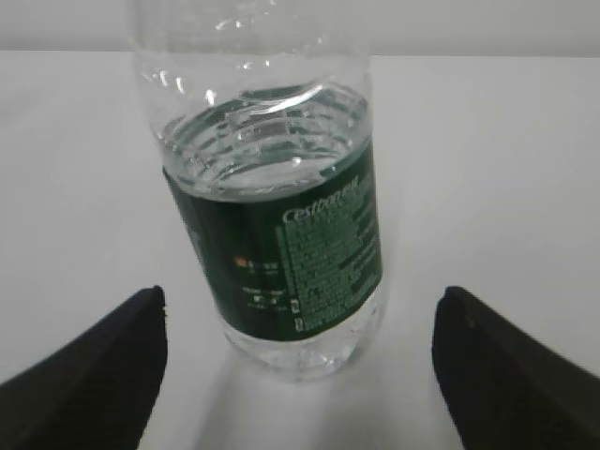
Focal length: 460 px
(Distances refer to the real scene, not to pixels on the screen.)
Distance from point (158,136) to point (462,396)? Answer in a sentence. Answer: Going straight from point (462,396) to point (158,136) covers 25.8 centimeters.
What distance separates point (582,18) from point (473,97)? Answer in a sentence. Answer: The 3D distance between point (582,18) and point (473,97) comes to 11.6 centimeters.
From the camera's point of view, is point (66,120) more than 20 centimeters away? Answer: Yes.
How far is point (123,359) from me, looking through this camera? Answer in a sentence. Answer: From where the picture was taken, point (123,359) is about 9.4 centimeters away.
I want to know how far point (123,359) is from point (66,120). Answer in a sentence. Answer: A string stretched from point (123,359) to point (66,120) would measure 30.5 centimeters.
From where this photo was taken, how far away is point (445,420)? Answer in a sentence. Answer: Looking through the camera, point (445,420) is about 14.3 centimeters away.
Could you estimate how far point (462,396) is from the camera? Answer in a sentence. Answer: By my estimate, point (462,396) is 10.3 centimeters from the camera.
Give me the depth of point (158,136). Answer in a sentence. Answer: By my estimate, point (158,136) is 30.6 centimeters from the camera.
